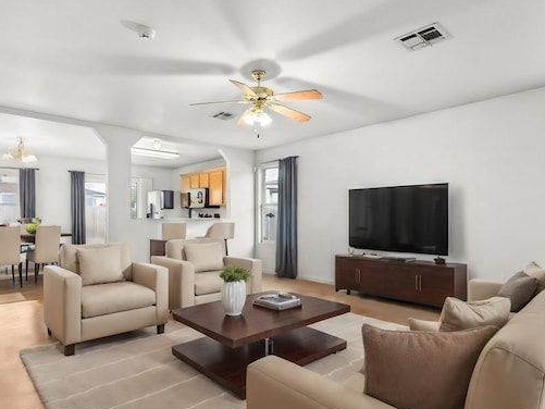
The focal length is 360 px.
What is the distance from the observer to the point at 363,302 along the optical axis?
16.1ft

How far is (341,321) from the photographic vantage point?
12.9ft

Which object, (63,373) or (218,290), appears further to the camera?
(218,290)

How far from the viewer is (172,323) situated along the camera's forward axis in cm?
378

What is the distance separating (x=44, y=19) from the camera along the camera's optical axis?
8.34ft

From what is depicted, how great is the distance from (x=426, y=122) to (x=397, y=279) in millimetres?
2130

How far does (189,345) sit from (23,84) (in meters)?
3.18

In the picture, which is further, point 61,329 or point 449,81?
point 449,81

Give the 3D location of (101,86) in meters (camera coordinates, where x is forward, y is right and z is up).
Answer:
(3.82, -1.82, 1.26)

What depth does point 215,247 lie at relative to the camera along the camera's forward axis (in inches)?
183

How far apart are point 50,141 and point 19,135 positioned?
56 cm

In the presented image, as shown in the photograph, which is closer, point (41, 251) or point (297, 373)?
point (297, 373)

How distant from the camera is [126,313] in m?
3.18

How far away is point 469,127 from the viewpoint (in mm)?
4585

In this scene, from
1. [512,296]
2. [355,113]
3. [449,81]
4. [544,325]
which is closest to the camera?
[544,325]

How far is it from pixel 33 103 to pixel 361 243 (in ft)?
15.7

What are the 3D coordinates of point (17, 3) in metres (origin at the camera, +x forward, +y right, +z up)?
(2.36, -1.69, 1.33)

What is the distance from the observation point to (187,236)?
6.77m

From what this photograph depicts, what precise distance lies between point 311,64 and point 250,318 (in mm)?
2289

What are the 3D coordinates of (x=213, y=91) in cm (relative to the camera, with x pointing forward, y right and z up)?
(404, -66, 125)

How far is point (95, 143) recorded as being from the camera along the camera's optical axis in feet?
22.1

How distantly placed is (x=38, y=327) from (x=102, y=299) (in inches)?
45.4

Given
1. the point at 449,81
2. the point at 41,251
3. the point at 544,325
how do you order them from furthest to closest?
the point at 41,251 > the point at 449,81 > the point at 544,325
